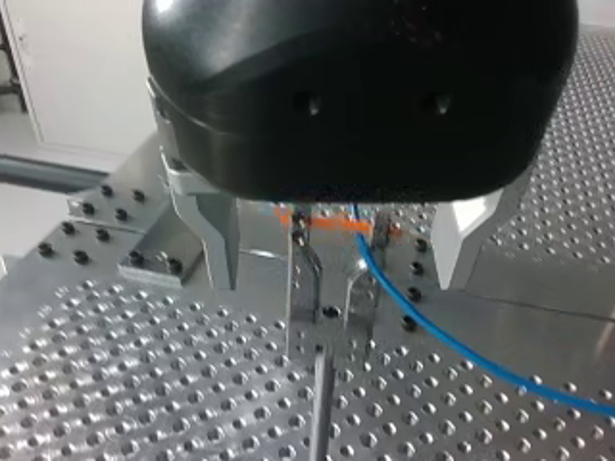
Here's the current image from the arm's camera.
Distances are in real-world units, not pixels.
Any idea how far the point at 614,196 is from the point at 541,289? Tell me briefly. 17.0 cm
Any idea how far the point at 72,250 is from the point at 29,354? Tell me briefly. 10.5 cm
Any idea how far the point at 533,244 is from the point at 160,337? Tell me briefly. 29.5 cm
